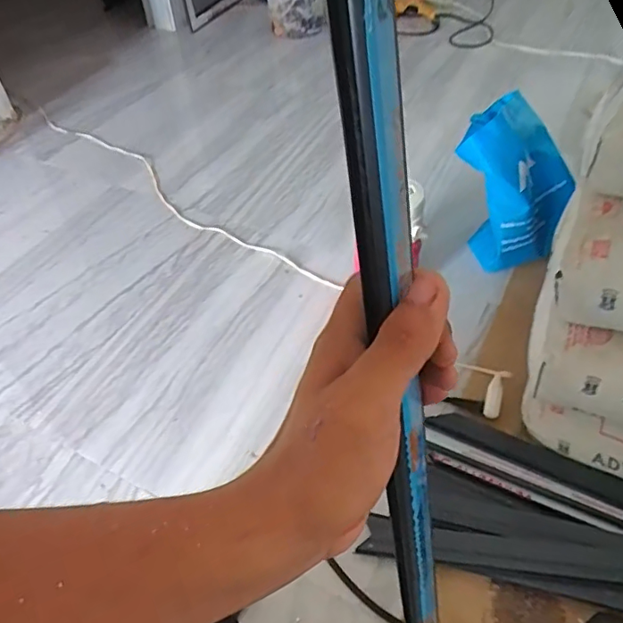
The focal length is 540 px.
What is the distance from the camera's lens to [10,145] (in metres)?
1.632

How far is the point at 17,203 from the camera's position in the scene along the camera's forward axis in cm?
134.7

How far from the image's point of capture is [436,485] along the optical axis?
0.747m

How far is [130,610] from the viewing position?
20.1 centimetres

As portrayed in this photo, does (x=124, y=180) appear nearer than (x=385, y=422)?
No

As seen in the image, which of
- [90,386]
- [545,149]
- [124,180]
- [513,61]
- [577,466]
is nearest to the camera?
[577,466]

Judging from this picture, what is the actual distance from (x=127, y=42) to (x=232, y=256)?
57.07 inches

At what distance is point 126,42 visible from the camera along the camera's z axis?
2.121m

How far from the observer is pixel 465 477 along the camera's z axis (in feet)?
2.552

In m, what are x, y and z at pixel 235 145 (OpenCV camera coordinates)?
(-0.229, -0.499, 1.607)

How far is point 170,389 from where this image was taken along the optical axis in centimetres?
93.7

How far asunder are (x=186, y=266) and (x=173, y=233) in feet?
0.450

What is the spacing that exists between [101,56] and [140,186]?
1044 mm

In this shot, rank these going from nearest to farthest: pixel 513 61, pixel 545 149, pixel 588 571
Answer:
pixel 588 571 < pixel 545 149 < pixel 513 61

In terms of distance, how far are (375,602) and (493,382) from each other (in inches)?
14.98

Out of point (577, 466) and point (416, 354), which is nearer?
point (416, 354)

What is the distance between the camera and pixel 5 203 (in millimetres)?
1349

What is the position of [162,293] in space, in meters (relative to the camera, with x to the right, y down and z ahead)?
(-0.307, -0.038, 1.108)

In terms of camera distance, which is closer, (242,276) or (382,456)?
(382,456)

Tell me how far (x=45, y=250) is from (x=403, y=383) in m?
1.224

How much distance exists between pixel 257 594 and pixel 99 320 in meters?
0.929

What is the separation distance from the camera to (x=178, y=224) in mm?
1287

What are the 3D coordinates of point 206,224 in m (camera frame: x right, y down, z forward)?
(-0.252, -0.209, 1.289)
